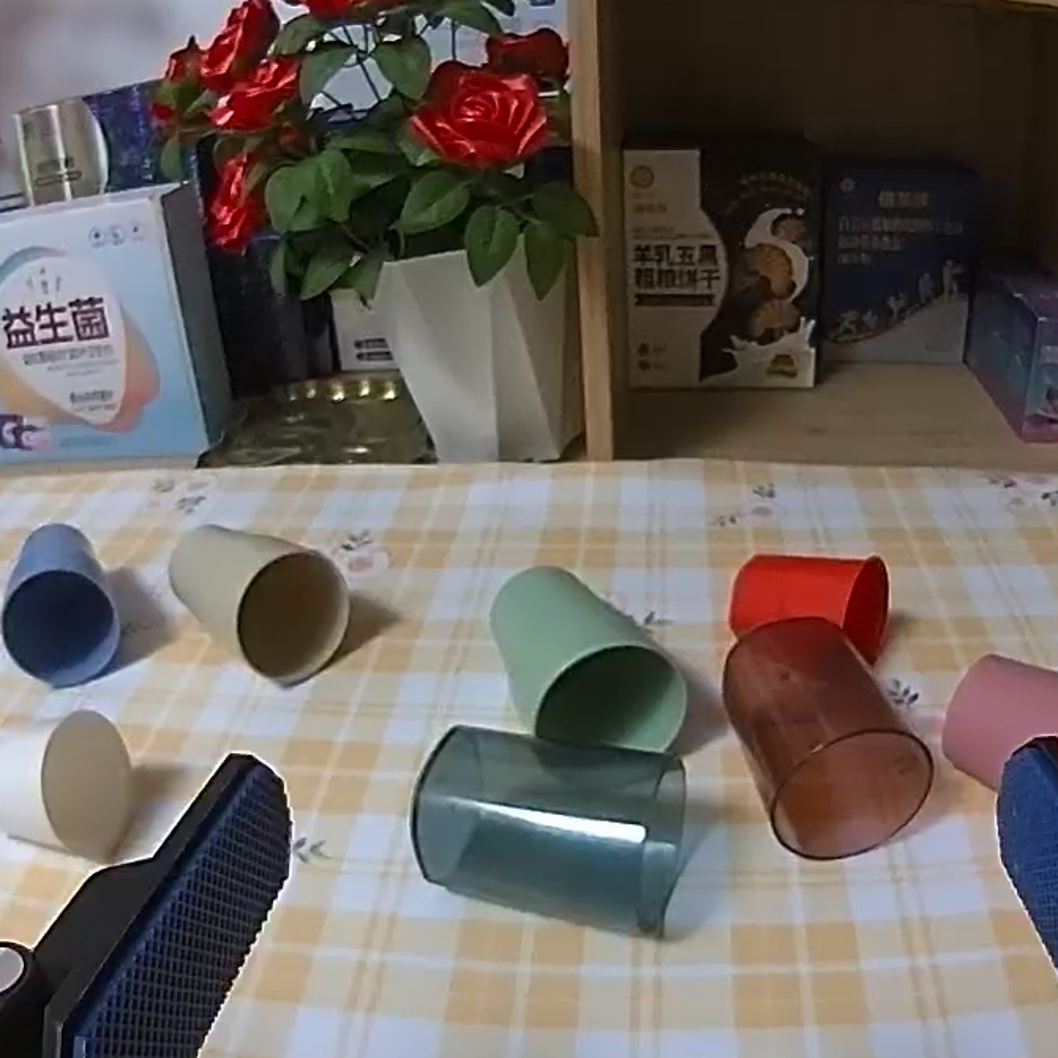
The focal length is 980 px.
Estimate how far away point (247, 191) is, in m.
0.579
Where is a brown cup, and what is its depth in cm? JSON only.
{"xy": [839, 761], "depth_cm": 36.6}
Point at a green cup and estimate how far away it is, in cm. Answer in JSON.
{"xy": [629, 705], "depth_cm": 44.6}
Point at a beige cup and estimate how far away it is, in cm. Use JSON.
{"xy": [269, 597], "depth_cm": 49.6}
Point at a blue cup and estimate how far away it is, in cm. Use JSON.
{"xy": [59, 611], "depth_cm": 50.1}
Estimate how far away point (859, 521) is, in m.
0.626
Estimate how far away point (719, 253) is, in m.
0.823
